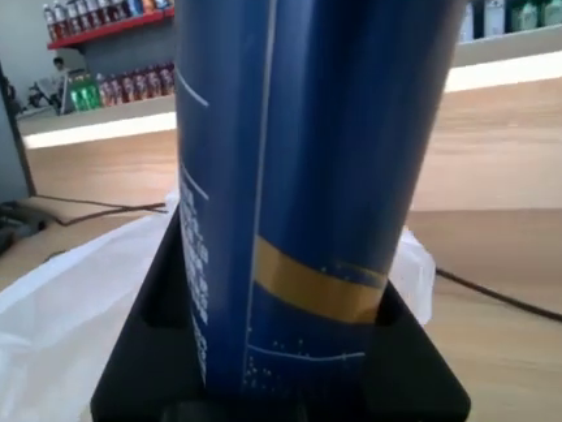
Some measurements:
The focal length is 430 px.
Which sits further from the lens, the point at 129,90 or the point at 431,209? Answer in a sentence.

My answer is the point at 129,90.

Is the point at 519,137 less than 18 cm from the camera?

no

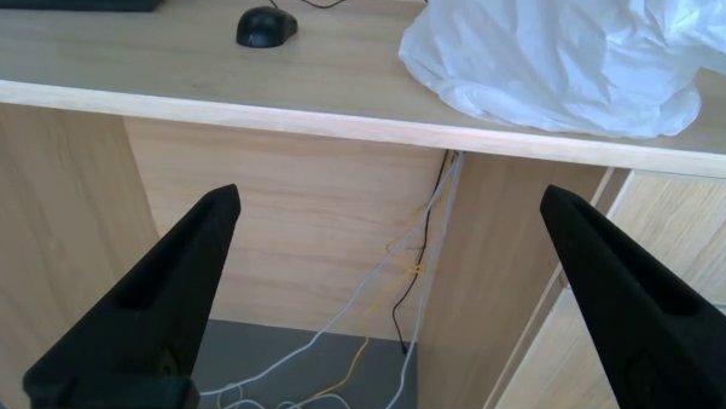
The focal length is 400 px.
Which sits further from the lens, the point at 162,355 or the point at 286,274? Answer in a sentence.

My answer is the point at 286,274.

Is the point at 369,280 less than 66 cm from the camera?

no

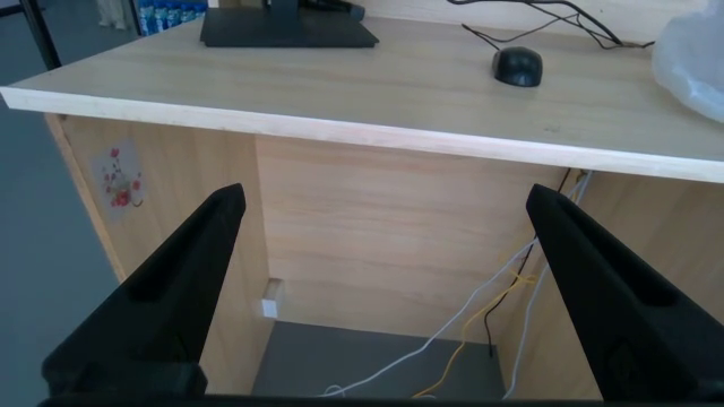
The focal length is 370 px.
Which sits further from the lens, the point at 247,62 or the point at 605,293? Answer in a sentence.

My answer is the point at 247,62.

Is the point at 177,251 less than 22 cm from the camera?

yes

